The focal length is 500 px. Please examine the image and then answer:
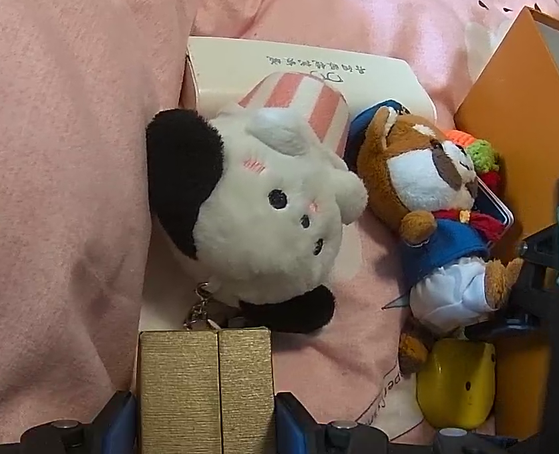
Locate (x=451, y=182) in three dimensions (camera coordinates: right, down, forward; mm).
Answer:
(85, -23, 236)

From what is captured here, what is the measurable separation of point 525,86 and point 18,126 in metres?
0.285

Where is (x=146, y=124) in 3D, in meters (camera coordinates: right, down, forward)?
(-0.049, -0.039, 0.180)

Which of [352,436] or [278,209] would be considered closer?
[352,436]

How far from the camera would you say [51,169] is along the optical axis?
0.122 meters

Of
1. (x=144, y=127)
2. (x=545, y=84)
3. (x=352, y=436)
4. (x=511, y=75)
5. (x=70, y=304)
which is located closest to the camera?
(x=352, y=436)

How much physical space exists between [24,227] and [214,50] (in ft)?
0.621

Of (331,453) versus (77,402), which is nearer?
(331,453)

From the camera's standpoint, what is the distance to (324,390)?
8.74 inches

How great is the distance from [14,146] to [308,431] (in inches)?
4.01

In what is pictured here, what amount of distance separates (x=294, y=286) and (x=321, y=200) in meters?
0.036

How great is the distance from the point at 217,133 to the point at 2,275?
10.4 cm

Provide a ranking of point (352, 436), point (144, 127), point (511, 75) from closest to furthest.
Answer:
point (352, 436), point (144, 127), point (511, 75)

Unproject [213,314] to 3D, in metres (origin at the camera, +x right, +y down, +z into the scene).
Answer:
(-0.029, 0.038, 0.215)

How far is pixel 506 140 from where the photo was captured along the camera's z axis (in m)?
0.298

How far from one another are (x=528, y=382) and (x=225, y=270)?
0.180m

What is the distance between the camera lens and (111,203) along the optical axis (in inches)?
5.69

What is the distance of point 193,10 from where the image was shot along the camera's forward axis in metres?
0.261

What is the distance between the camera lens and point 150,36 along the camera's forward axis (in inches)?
8.56

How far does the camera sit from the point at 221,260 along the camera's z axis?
185mm

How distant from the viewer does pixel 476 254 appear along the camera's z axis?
23.1cm

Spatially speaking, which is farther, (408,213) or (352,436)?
(408,213)

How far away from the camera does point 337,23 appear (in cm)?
34.7
